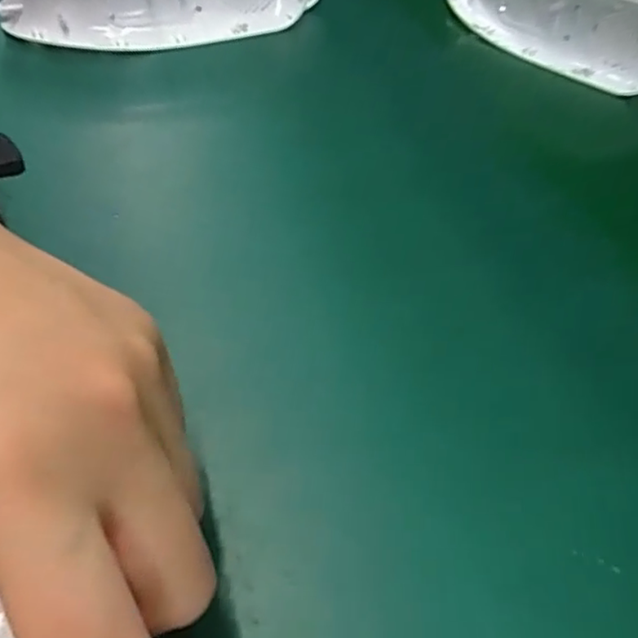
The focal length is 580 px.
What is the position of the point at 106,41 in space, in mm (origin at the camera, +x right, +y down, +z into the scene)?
(-132, -172, 362)

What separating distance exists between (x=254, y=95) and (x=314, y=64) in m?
0.049

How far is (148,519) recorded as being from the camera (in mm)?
124

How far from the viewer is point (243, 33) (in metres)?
0.380

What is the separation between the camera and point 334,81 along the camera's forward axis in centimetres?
42.6

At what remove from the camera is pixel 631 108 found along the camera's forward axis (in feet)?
1.171

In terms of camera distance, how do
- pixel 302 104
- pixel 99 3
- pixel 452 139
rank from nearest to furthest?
pixel 99 3 < pixel 302 104 < pixel 452 139

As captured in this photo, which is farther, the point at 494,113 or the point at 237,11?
the point at 494,113

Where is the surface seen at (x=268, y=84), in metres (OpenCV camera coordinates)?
(-0.036, -0.167, 0.410)

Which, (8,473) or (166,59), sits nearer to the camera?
(8,473)

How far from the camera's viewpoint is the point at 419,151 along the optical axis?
488mm

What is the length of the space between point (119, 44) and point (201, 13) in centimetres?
5.7

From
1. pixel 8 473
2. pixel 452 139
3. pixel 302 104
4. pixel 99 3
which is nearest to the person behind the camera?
pixel 8 473

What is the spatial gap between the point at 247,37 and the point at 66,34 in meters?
0.112

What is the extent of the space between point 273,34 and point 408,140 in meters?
0.151

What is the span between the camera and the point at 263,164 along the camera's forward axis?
1.484ft

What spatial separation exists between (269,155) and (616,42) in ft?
0.821

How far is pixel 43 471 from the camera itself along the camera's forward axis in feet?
0.354

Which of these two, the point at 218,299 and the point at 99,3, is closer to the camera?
the point at 99,3

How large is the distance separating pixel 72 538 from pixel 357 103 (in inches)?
15.90

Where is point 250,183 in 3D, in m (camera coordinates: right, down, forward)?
(-0.054, -0.106, 0.459)

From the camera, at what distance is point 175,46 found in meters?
0.372

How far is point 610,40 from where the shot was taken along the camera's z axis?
1.168ft
